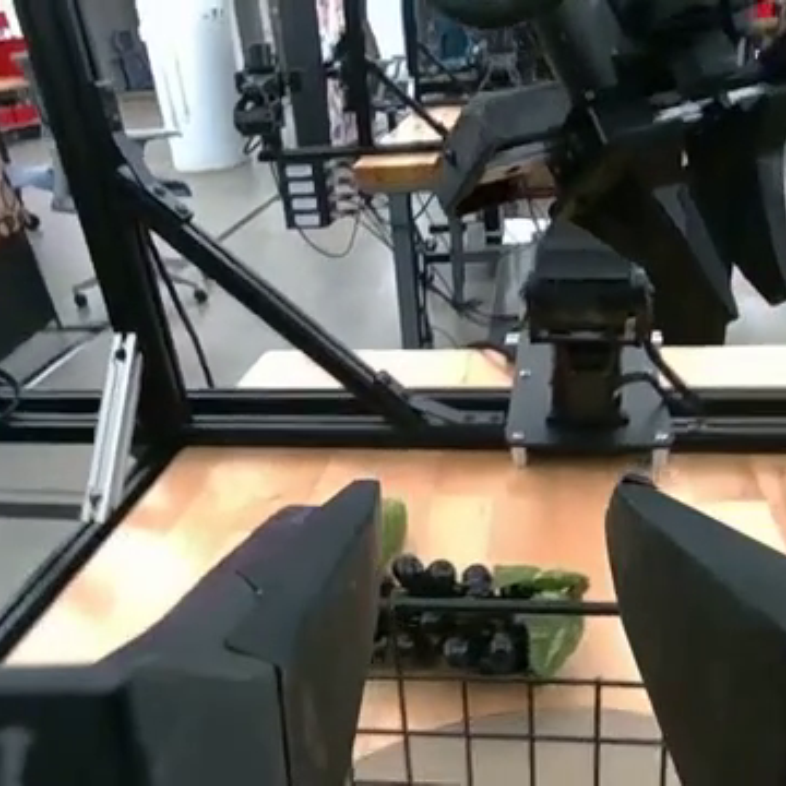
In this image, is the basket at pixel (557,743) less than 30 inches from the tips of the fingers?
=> Yep
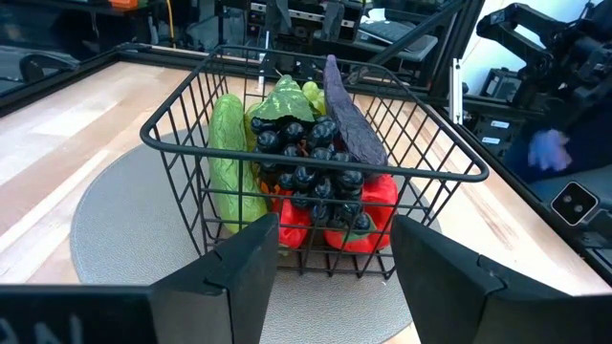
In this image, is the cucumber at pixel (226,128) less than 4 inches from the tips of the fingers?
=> Nope
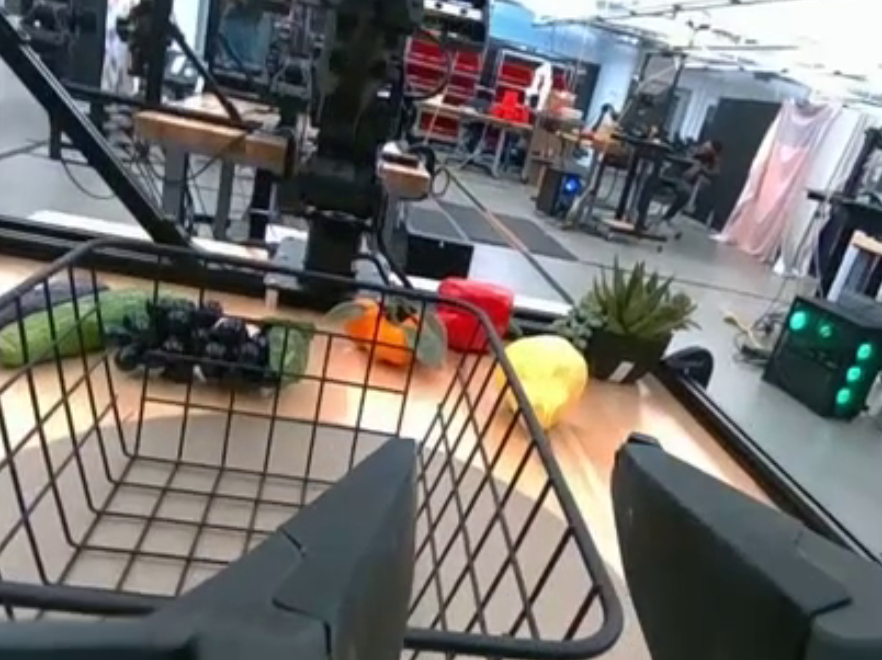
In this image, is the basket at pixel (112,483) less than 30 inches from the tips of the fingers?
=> Yep
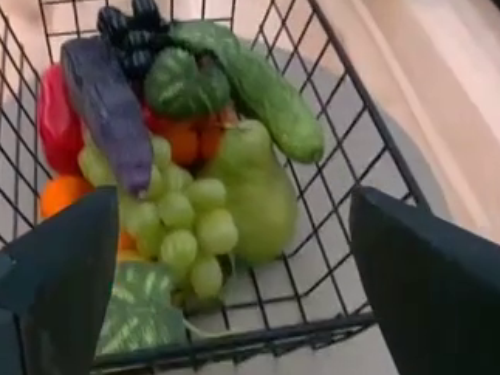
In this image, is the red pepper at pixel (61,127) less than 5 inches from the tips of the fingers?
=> Nope
